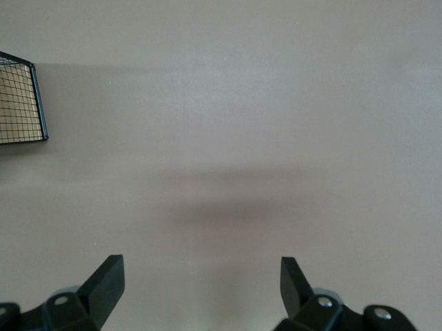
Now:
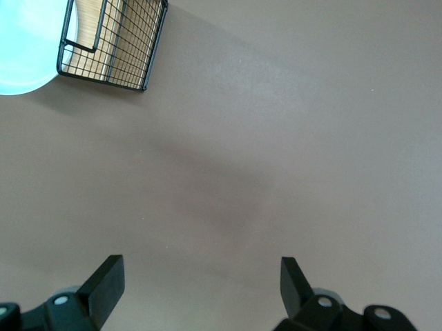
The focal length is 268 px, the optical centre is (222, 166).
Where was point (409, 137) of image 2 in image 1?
[275, 83]
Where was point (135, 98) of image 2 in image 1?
[42, 148]
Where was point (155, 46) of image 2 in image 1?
[39, 101]
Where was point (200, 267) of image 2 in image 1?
[161, 265]
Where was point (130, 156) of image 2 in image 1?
[62, 196]
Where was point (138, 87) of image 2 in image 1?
[39, 138]
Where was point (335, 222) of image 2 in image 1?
[253, 179]
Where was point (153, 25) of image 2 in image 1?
[28, 86]
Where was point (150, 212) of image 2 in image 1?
[99, 236]
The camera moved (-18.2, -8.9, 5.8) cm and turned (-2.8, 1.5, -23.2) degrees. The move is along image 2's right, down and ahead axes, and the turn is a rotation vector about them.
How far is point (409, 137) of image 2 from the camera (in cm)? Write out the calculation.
Match in image 1: (275, 83)
Lens distortion: small
Corrected for the turn = (275, 83) rotated by (2.8, -1.5, 23.2) degrees = (300, 96)
Shift in x = 300 - 409 = -109 px
Pixels from centre = 300 - 222 = 78 px
Depth = (focal length * move right - pixels from centre * move ahead) / shift = (268 * (-18.2) - 78 * 5.8) / (-109) = (-4877.6 - 452.4) / (-109) = -5330 / (-109) = 48.9 cm
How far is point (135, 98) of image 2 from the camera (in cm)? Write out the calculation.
Match in image 1: (42, 148)
Lens distortion: small
Corrected for the turn = (42, 148) rotated by (2.8, -1.5, 23.2) degrees = (55, 62)
Shift in x = 55 - 135 = -80 px
Pixels from centre = 55 - 222 = -167 px
Depth = (focal length * move right - pixels from centre * move ahead) / shift = (268 * (-18.2) - (-167) * 5.8) / (-80) = (-4877.6 - (-968.6)) / (-80) = -3909 / (-80) = 48.9 cm
